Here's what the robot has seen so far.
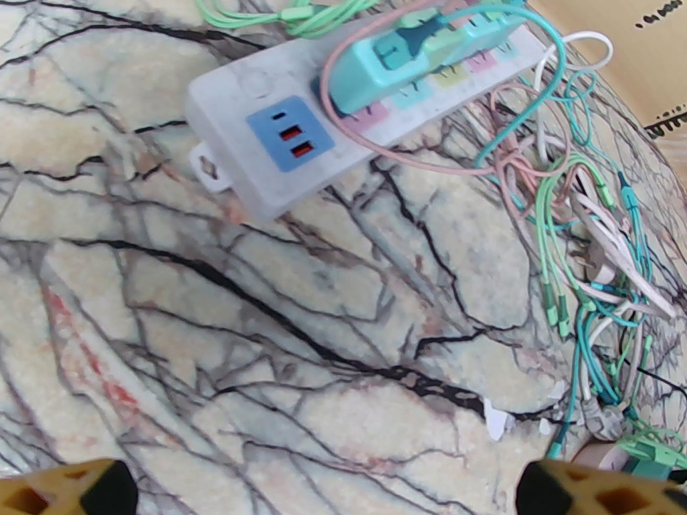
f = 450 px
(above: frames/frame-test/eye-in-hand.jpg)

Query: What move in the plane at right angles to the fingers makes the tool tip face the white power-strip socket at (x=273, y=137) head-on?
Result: 1.5 cm left and 4.7 cm up to line up with the white power-strip socket at (x=273, y=137).
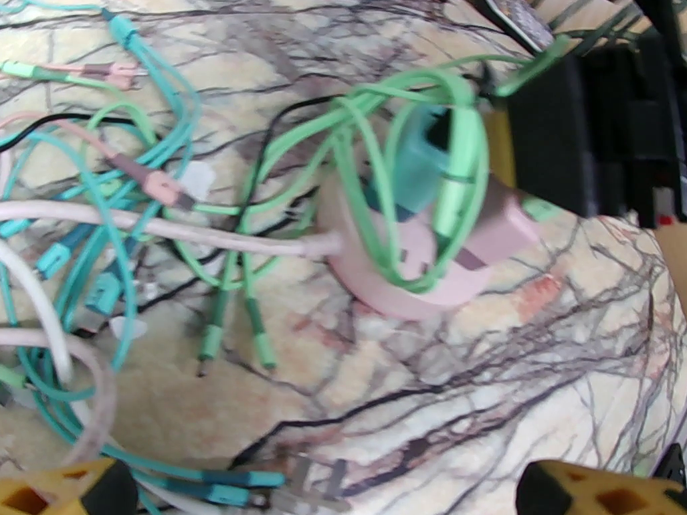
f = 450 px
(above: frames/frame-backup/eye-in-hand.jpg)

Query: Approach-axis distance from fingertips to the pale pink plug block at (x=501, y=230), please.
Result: Around 10.5 cm forward.
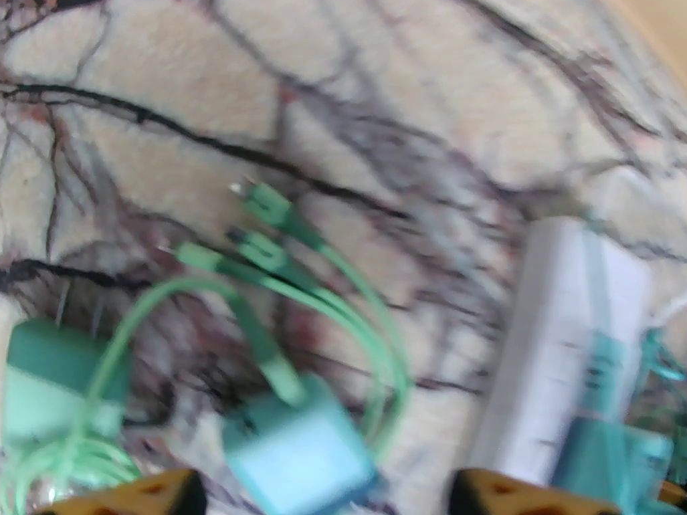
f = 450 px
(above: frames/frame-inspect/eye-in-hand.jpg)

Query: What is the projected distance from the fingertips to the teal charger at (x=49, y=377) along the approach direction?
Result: About 2.5 cm, forward only.
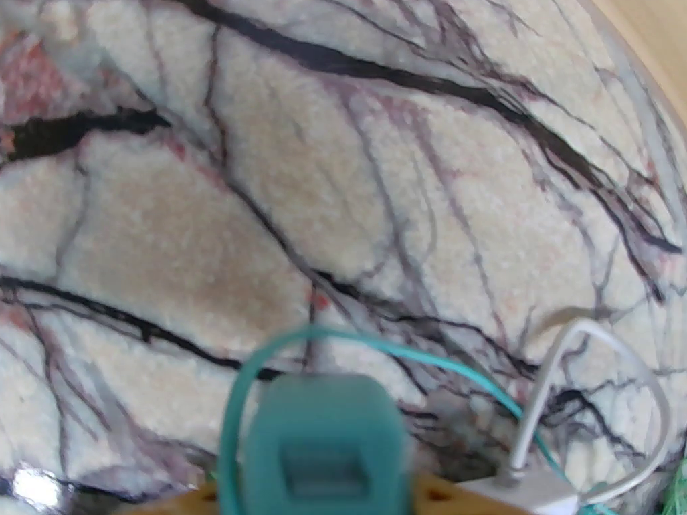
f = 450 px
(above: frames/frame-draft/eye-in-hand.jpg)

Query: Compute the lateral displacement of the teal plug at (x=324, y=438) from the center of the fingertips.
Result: 0.4 cm right or so.
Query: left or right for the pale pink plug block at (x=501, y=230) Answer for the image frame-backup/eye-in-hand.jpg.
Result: The pale pink plug block at (x=501, y=230)? right.
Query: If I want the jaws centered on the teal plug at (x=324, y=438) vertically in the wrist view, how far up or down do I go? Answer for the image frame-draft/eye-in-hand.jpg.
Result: I'd say 3.3 cm up.
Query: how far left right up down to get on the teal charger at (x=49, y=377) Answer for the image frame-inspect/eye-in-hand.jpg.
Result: The offset is 7.6 cm left and 0.6 cm up.
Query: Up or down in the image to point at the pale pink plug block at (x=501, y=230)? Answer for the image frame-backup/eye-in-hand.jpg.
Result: Move up in the image.
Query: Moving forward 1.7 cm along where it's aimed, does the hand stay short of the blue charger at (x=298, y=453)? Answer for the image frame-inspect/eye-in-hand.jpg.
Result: Yes
